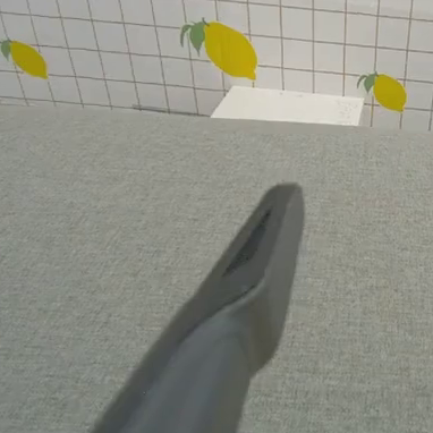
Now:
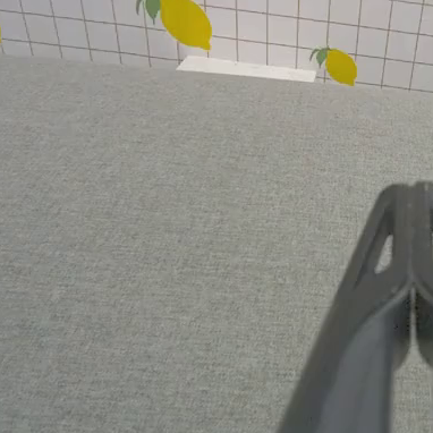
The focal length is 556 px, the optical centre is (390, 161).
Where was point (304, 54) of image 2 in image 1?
[351, 81]
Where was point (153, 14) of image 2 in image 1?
[197, 45]
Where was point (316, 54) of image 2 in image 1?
[364, 81]
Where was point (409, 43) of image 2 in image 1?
out of view
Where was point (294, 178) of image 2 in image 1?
[369, 262]
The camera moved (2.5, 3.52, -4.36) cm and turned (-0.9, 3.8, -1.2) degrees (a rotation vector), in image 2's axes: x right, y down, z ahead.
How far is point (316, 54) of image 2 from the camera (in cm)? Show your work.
Match in image 1: (364, 81)
Lens distortion: small
Without the rotation = (364, 81) rotated by (0.9, -3.8, 1.2) degrees = (329, 71)
Disparity in y = 71 - 54 = 17 px
Pixels from centre = 71 - 161 = -90 px
Depth = (focal length * move down - pixels from centre * move ahead) / disparity = (556 * 3.52 - (-90) * (-4.36)) / 17 = (1957.12 - 392.4) / 17 = 1564.72 / 17 = 92.0 cm
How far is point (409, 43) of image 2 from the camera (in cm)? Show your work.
Match in image 1: out of view, so can't triangulate
Depth by eye ≈ 92.9 cm
